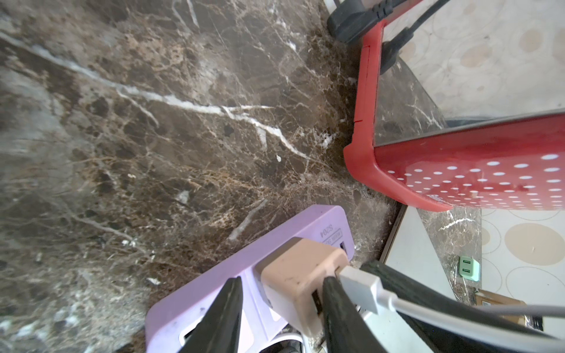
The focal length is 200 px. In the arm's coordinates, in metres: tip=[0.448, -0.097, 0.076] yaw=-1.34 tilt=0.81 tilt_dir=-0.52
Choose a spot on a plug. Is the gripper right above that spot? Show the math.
Plug: pixel (291, 274)
Where the gripper would land: (261, 276)
Gap right in the image ≈ 0.011 m
Gap up in the image ≈ 0.003 m
Image right, in the arm's axes = (cos(yaw), sin(yaw)) = (cos(-1.34), sin(-1.34)) = (0.229, -0.973)
Image up, in the arm's axes = (-sin(yaw), cos(yaw)) = (0.973, 0.229)
Move = gap right × image right + gap up × image up = 0.011 × (0.229, -0.973) + 0.003 × (0.973, 0.229) = (0.005, -0.010) m
Goal = tip + move = (0.448, -0.097) + (0.005, -0.010) = (0.453, -0.107) m
Distance to move = √(0.005² + (-0.010)²) = 0.011 m
Lined up (within 0.02 m)? 0.011 < 0.02, so yes
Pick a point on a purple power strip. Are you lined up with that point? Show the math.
Purple power strip: pixel (175, 315)
Where the gripper would land: (261, 276)
Gap right in the image ≈ -0.039 m
Gap up in the image ≈ -0.018 m
Image right, in the arm's axes = (cos(yaw), sin(yaw)) = (cos(-1.34), sin(-1.34)) = (0.229, -0.973)
Image up, in the arm's axes = (-sin(yaw), cos(yaw)) = (0.973, 0.229)
Move = gap right × image right + gap up × image up = -0.039 × (0.229, -0.973) + (-0.018) × (0.973, 0.229) = (-0.026, 0.034) m
Goal = tip + move = (0.448, -0.097) + (-0.026, 0.034) = (0.422, -0.063) m
Distance to move = √((-0.026)² + 0.034²) = 0.043 m
Lined up (within 0.02 m)? 0.043 ≥ 0.02, so no
